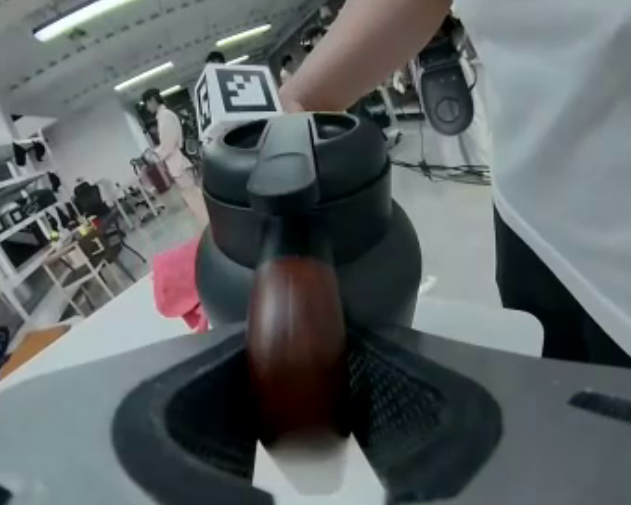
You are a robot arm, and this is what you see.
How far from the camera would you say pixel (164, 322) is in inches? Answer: Approximately 17.2 inches.
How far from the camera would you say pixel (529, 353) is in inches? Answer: Approximately 8.0 inches.
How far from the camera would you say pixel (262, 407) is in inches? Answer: Approximately 3.4 inches.
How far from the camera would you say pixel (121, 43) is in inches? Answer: Approximately 115.1 inches.
